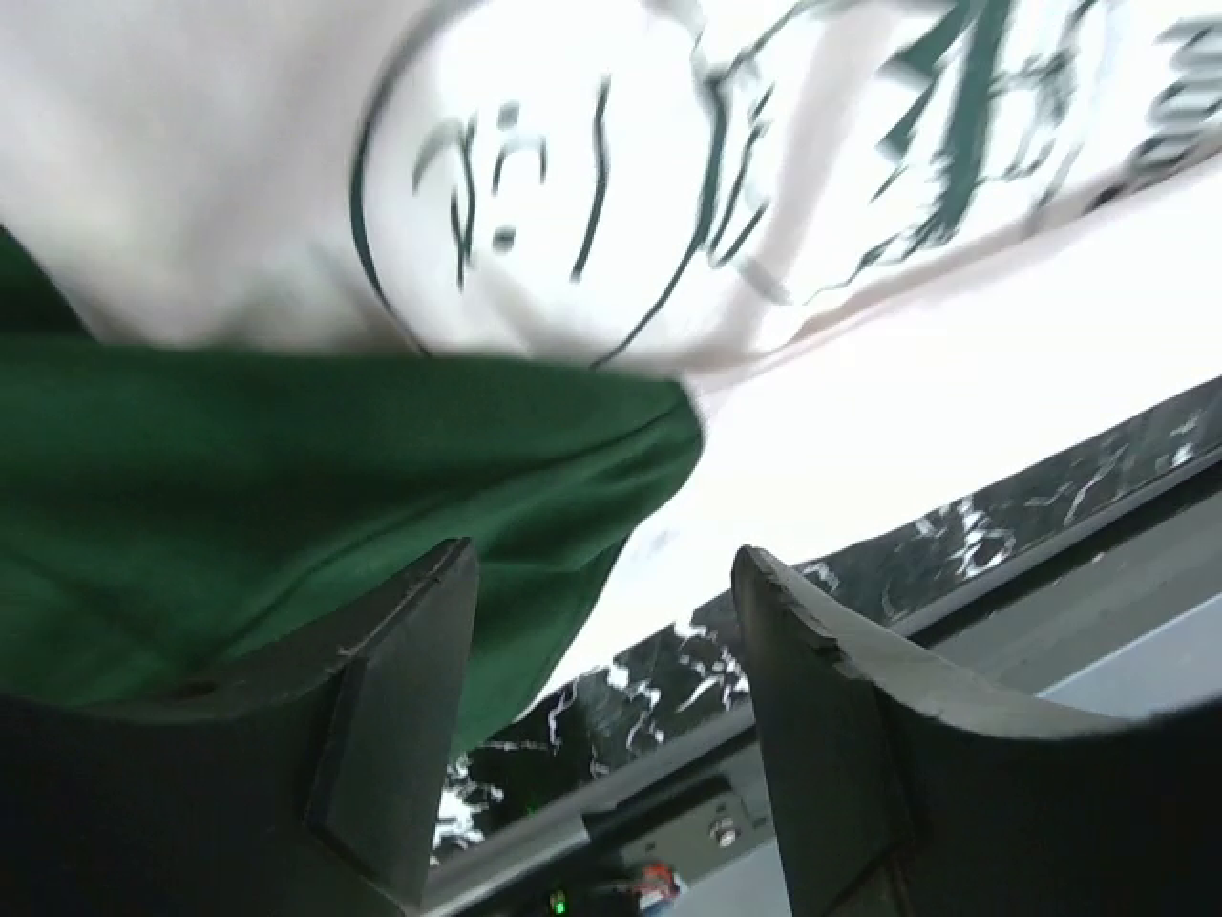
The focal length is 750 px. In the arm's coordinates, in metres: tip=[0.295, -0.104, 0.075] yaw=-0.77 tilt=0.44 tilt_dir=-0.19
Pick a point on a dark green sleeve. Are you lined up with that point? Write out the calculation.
Dark green sleeve: pixel (201, 501)
Spot straight below the gripper: (554, 468)
Error right in the picture ≈ -0.076 m
Error up in the picture ≈ 0.005 m (measured parallel to the ground, though from here the point appears below the landing spot)
Picture right, in the arm's axes = (cos(yaw), sin(yaw)) = (cos(-0.77), sin(-0.77)) = (0.718, -0.696)
Picture up, in the arm's axes = (-sin(yaw), cos(yaw)) = (0.696, 0.718)
Move = error right × picture right + error up × picture up = -0.076 × (0.718, -0.696) + 0.005 × (0.696, 0.718) = (-0.051, 0.056) m
New position = tip + move = (0.295, -0.104) + (-0.051, 0.056) = (0.244, -0.048) m
Length of the move = √((-0.051)² + 0.056²) = 0.076 m
Lined up (within 0.02 m)? 0.076 ≥ 0.02, so no
